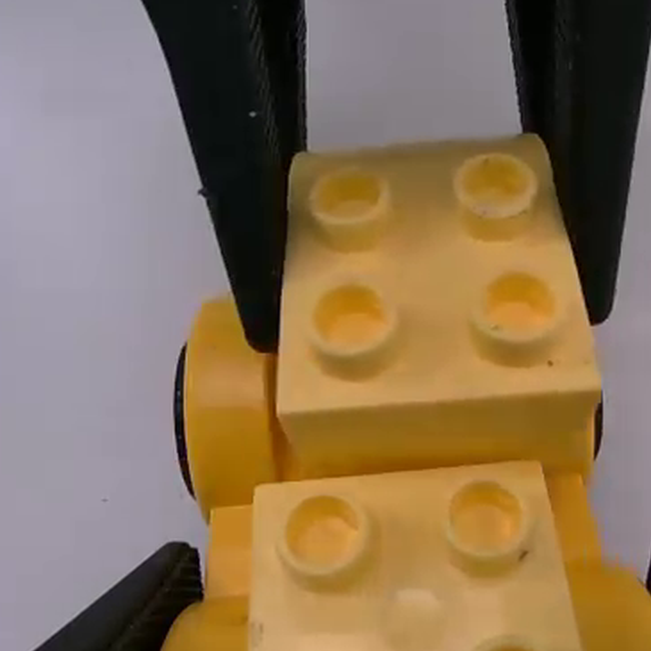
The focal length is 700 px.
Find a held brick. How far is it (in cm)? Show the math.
Location: (437, 300)
Endpoints: (283, 308), (584, 304)
Span in pixels = √((584 - 283)² + (308 - 304)²) = 301 px
Real span ≈ 3.4 cm
Depth = focal length × real span / span in pixels = 700 × 3.4 / 301 = 7.9 cm
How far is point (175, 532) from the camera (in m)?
0.114
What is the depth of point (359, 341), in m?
0.077
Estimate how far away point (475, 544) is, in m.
0.070
